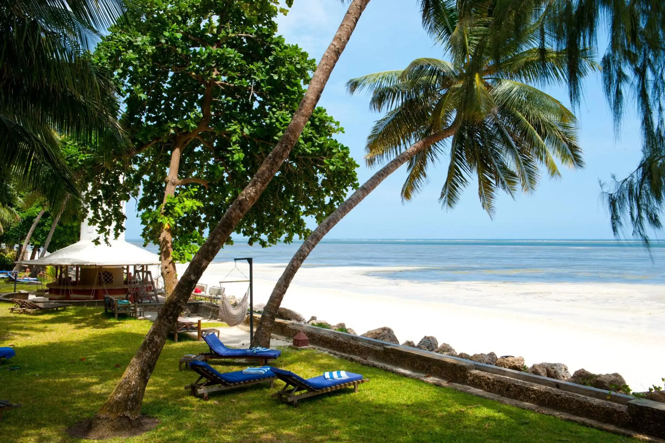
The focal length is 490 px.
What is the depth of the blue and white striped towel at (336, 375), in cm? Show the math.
Edge pixels: (323, 375), (347, 374)
True size ≈ 32.0 cm
Size in pixels = √((347 − 323)² + (375 − 374)²) = 24 px
Depth = focal length × true size / size in pixels = 490 × 32.0 / 24 = 653.3 cm
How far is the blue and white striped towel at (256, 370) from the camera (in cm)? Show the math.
Edge pixels: (242, 371), (270, 369)
True size ≈ 39.6 cm
Size in pixels = √((270 − 242)² + (371 − 369)²) = 28 px
Depth = focal length × true size / size in pixels = 490 × 39.6 / 28 = 693.0 cm
